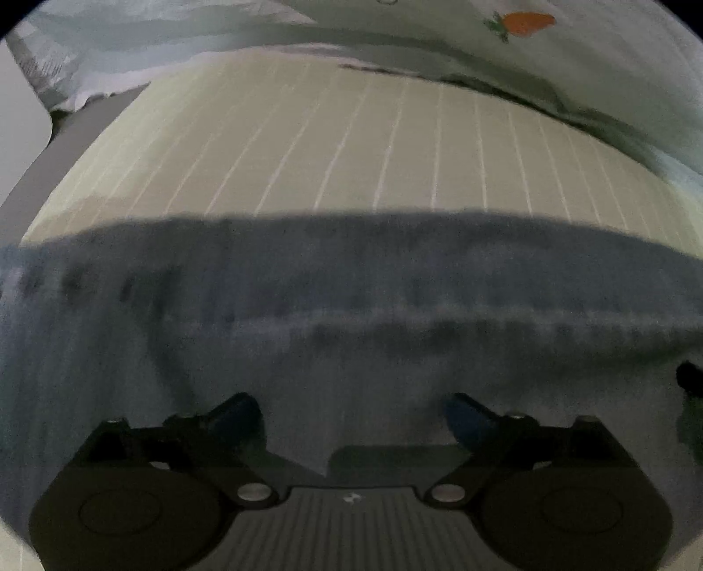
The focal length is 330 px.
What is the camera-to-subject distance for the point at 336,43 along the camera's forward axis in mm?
298

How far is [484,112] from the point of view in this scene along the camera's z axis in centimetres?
28.8

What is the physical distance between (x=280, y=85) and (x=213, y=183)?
6.85 inches

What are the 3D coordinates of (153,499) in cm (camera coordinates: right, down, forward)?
(-4.1, 3.7, 5.0)

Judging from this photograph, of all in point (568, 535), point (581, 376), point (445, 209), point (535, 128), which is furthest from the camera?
point (535, 128)

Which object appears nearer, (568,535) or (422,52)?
(568,535)

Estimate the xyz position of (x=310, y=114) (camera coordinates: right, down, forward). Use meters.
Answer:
(-0.043, -0.201, 0.274)

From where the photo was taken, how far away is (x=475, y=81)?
0.989 feet

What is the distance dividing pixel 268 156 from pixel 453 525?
28.2 cm

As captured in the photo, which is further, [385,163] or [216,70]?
[216,70]

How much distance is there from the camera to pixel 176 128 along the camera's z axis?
273 mm

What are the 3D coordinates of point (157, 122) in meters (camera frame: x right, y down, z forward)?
(-0.233, -0.232, 0.283)

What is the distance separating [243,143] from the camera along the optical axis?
0.26 metres

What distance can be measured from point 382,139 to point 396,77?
14.1 centimetres

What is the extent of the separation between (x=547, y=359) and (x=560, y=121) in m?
0.35

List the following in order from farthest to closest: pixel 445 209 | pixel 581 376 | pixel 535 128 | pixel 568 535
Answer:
1. pixel 535 128
2. pixel 445 209
3. pixel 581 376
4. pixel 568 535

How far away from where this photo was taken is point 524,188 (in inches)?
9.45

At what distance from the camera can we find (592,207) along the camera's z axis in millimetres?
238

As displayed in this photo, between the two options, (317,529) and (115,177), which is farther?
(115,177)

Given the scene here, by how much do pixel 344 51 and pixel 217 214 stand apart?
28.6 cm

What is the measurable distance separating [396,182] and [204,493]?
238 mm

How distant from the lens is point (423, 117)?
0.903 ft

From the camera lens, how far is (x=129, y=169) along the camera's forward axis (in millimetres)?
251
